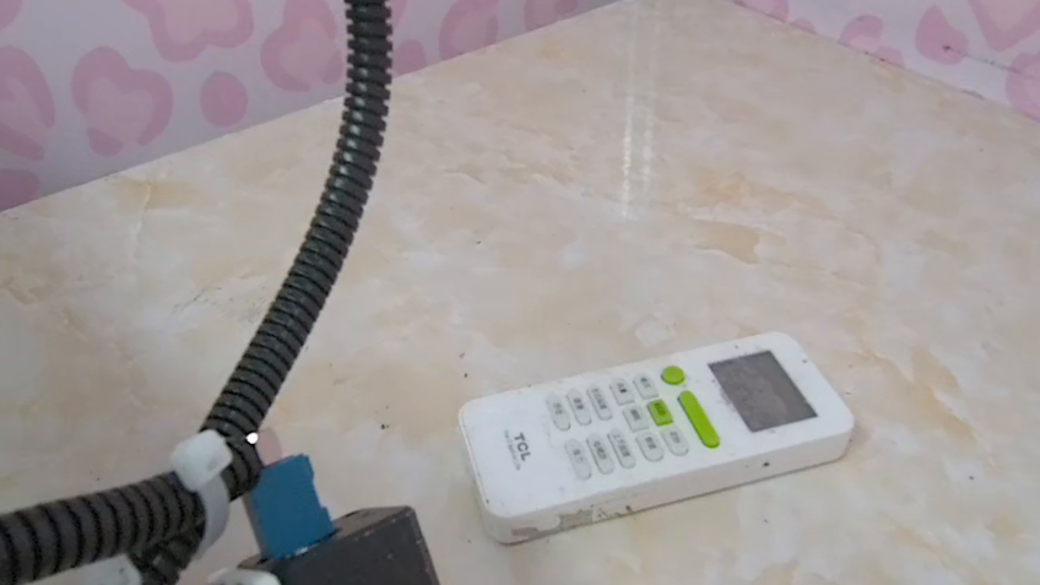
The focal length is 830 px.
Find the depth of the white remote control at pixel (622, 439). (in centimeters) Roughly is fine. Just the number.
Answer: 30
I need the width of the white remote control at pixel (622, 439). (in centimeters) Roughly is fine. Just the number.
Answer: 6
